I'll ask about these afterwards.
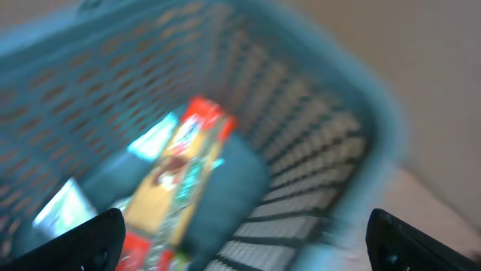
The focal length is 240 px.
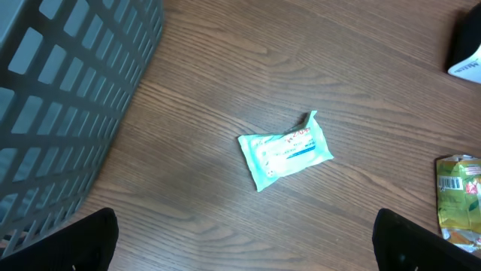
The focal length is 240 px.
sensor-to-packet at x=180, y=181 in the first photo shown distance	385 millimetres
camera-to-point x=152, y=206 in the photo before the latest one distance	357 millimetres
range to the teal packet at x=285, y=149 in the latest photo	350 millimetres
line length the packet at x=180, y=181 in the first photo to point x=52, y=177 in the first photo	168 millimetres
